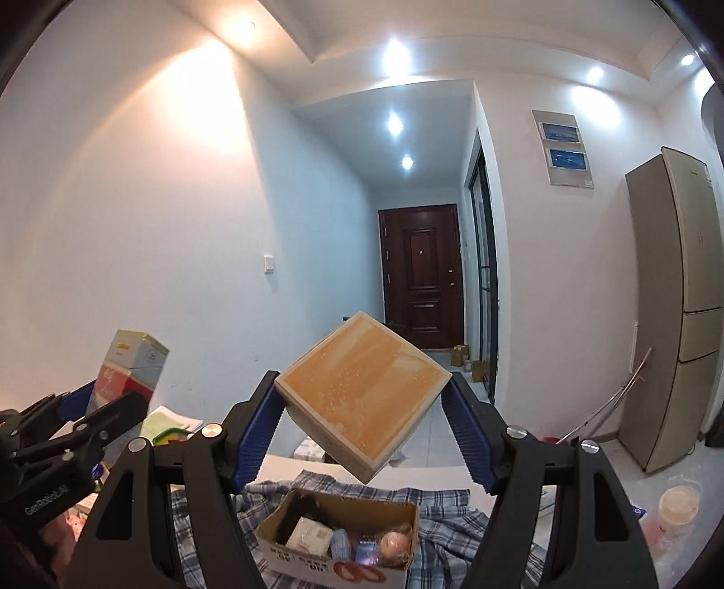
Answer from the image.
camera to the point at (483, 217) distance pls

Approximately 7.9 feet.

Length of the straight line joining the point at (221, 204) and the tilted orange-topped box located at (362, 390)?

About 4.0 feet.

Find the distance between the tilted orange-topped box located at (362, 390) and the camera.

Approximately 0.3 feet.

